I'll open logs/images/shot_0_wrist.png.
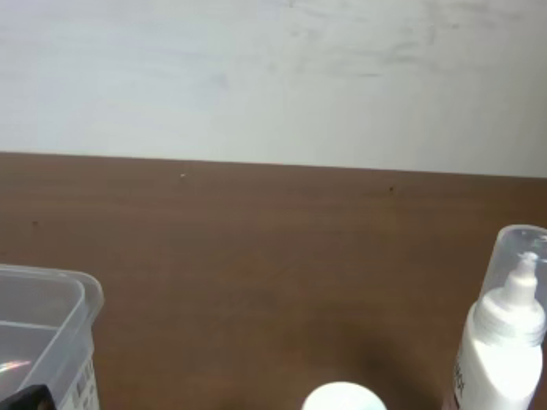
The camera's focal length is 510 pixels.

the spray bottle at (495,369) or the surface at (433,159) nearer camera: The spray bottle at (495,369).
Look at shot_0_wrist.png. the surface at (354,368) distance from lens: 32.8 cm.
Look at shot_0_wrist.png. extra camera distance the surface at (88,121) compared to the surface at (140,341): 28.6 cm.
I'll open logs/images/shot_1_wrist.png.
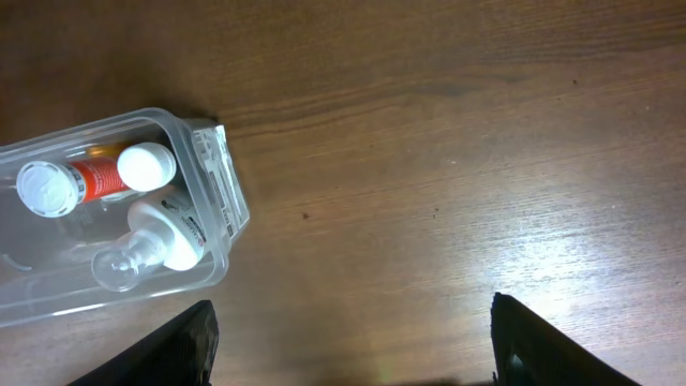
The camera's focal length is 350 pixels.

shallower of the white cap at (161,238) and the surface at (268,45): The white cap at (161,238).
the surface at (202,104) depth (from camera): 32.2 cm.
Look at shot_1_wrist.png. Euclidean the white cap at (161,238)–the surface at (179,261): 2.4 cm.
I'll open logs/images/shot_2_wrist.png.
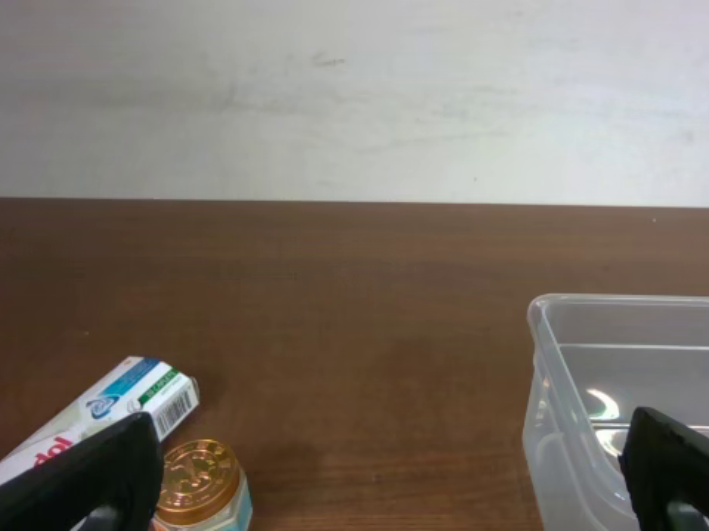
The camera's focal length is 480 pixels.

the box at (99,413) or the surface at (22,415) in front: The box at (99,413).
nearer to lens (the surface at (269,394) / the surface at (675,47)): The surface at (269,394).
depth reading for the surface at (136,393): 29.8 cm.
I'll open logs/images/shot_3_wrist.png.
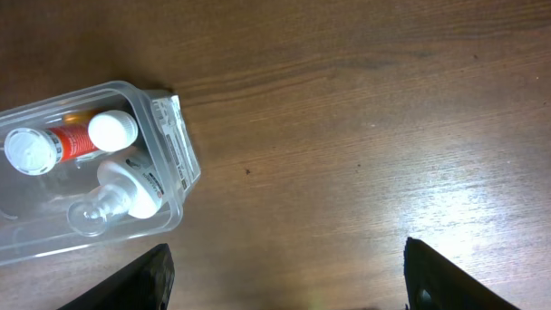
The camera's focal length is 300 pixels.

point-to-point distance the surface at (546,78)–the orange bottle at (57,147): 44.0 cm.
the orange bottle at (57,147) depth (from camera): 20.5 cm.
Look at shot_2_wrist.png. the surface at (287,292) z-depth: 44.8 cm.
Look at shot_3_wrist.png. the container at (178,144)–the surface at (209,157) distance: 5.6 cm.
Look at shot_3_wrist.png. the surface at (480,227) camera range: 33.9 cm.
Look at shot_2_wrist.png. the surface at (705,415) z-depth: 29.5 cm.
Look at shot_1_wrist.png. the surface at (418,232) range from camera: 33.9 cm.
